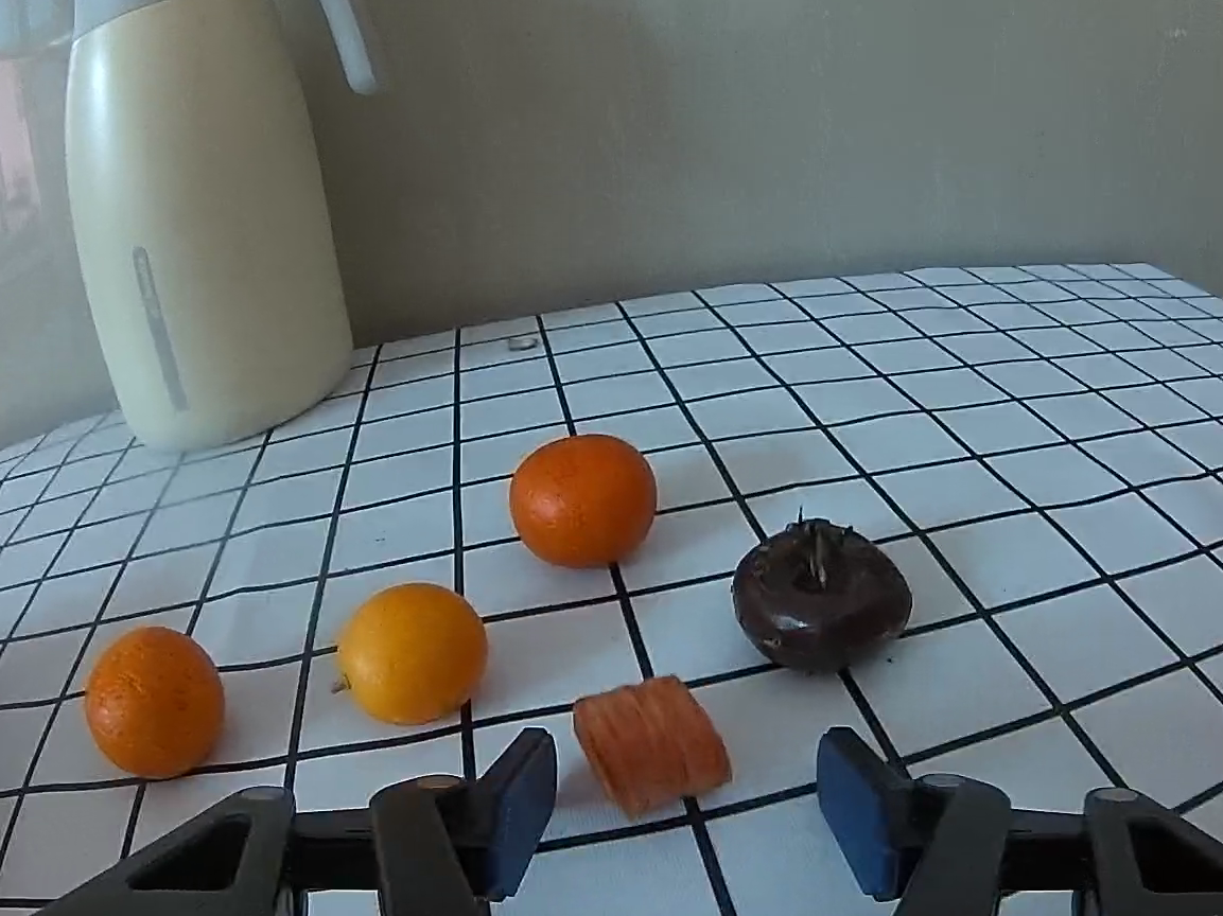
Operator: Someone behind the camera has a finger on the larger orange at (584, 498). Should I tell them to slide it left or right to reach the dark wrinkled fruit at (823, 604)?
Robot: right
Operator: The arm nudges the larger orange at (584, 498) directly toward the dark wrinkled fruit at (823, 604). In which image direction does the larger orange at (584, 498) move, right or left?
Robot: right
